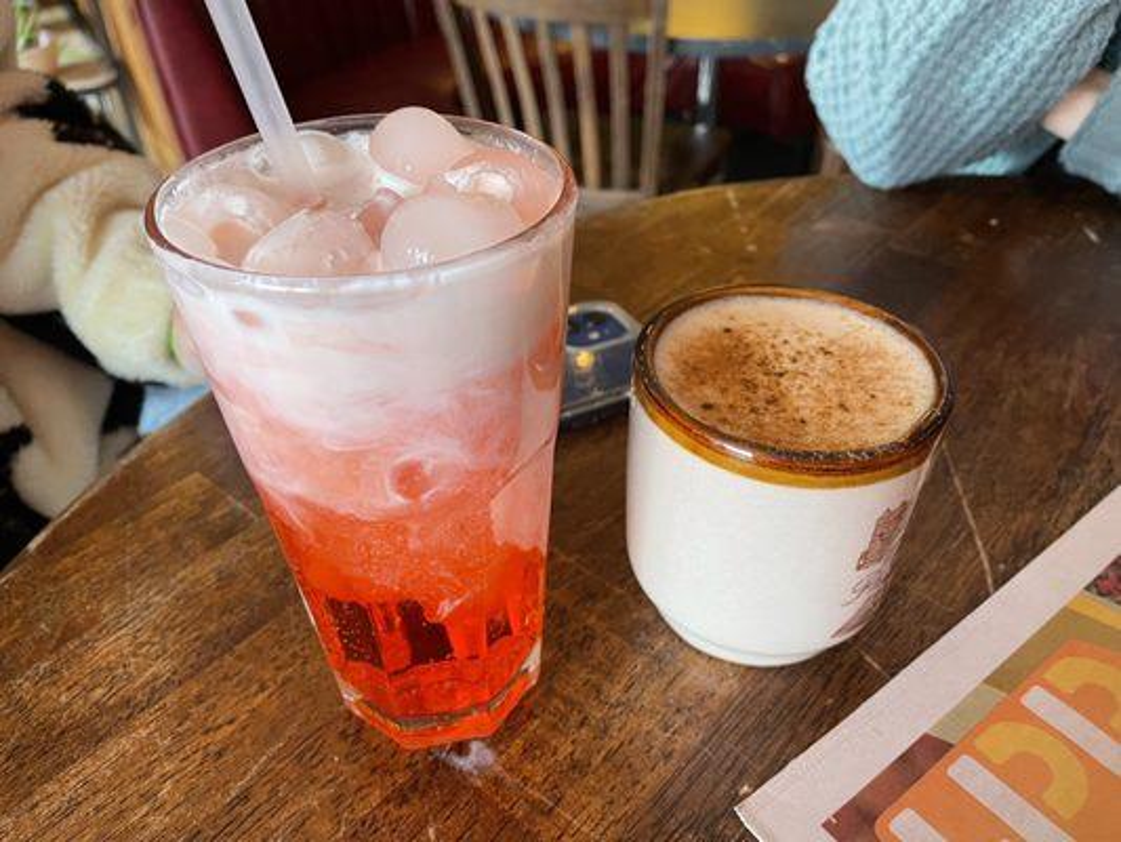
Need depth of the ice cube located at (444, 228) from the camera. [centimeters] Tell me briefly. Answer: About 29.3 centimeters from the camera.
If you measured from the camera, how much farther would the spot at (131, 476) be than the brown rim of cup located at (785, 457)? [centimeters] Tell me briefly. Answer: Looks like 13.3 centimeters.
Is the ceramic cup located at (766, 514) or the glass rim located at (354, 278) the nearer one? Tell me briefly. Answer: Closer: the glass rim
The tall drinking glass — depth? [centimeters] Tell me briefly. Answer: 30.8 centimeters, roughly.
